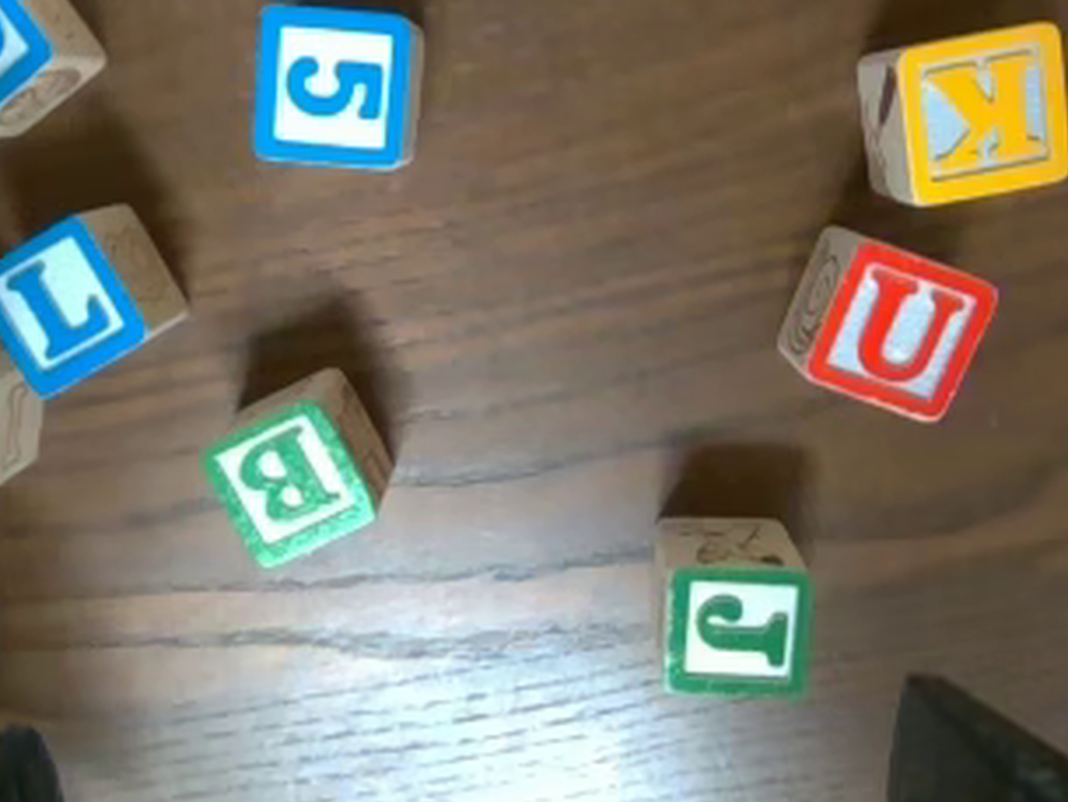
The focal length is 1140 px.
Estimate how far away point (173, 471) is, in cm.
28.0
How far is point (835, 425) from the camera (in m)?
0.264
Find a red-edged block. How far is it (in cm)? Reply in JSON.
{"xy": [891, 313], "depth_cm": 22.7}
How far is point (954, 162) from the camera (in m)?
0.219
